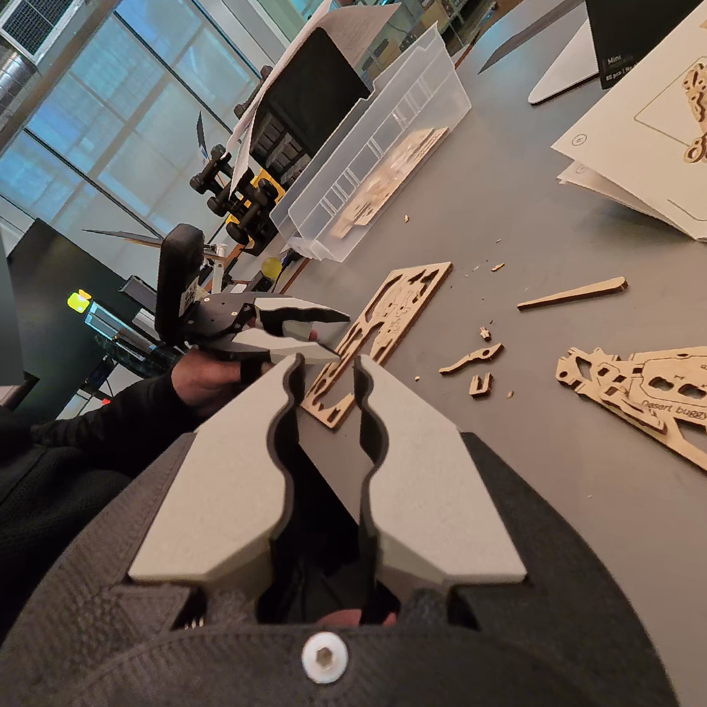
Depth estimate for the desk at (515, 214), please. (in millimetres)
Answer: 311
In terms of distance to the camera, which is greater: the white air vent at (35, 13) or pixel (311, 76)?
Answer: white air vent at (35, 13)
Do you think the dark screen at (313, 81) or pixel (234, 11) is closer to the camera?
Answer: dark screen at (313, 81)
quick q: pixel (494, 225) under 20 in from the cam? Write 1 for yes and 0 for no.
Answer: 1
